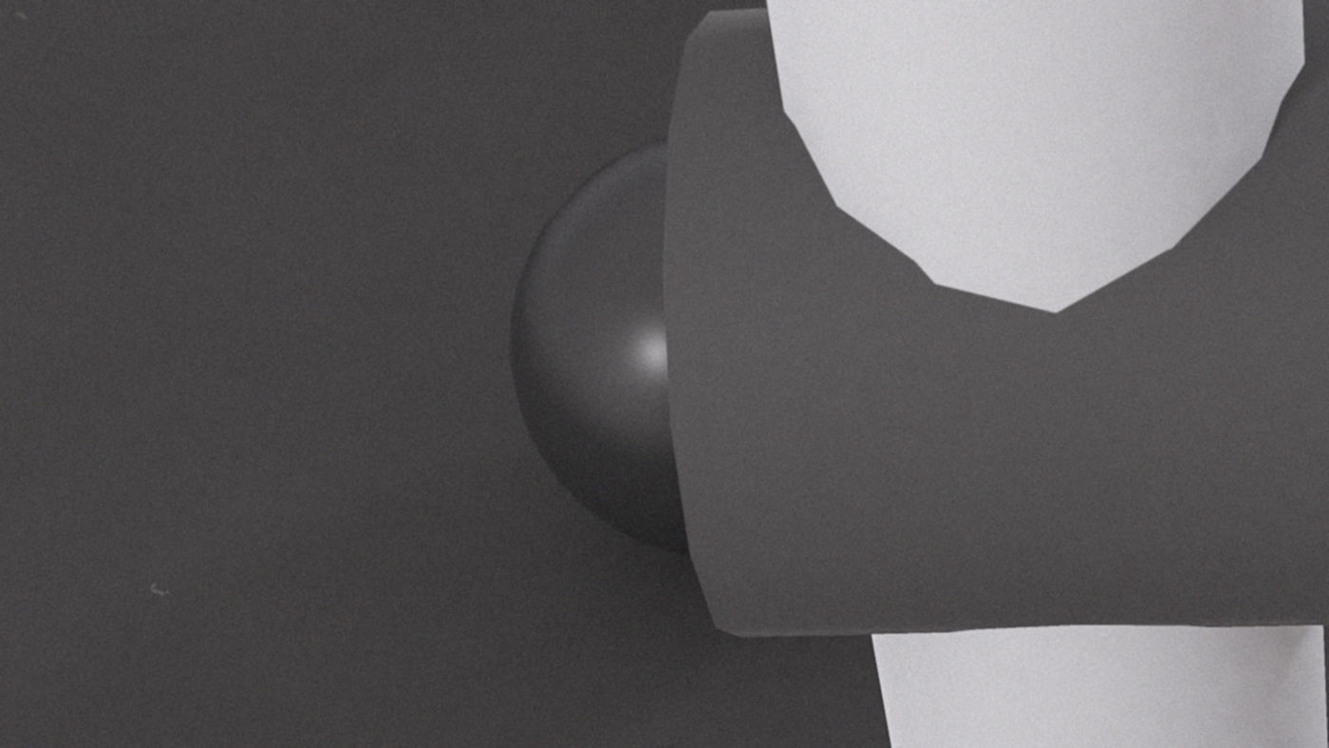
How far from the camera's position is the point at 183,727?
19.97 inches

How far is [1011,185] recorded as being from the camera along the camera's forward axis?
272mm

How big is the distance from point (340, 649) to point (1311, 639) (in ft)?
0.73

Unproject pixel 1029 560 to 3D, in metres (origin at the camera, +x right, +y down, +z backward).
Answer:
(0.033, 0.017, -0.290)

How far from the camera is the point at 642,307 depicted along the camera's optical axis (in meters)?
0.47

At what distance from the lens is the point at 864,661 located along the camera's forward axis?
49.4cm

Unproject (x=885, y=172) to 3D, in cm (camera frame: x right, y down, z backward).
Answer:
(1.9, -1.7, -27.8)

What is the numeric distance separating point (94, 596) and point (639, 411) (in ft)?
0.37

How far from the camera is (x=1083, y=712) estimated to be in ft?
1.03

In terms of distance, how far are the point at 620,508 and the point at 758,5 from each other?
16.4 cm

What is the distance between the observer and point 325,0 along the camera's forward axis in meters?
0.65

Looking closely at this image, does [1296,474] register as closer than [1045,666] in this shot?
Yes

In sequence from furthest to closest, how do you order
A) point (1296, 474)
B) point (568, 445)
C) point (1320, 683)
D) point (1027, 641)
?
1. point (568, 445)
2. point (1320, 683)
3. point (1027, 641)
4. point (1296, 474)

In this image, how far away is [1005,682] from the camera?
31.4cm

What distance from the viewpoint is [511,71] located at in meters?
0.62

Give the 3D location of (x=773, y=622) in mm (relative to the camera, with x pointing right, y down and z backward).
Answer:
(10, 23, -303)

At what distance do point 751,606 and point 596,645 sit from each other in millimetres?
207

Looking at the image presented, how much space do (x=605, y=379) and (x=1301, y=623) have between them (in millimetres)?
185

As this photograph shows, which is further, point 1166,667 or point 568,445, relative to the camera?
point 568,445

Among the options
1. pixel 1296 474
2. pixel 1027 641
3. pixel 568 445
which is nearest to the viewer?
pixel 1296 474

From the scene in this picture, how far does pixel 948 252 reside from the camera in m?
0.28
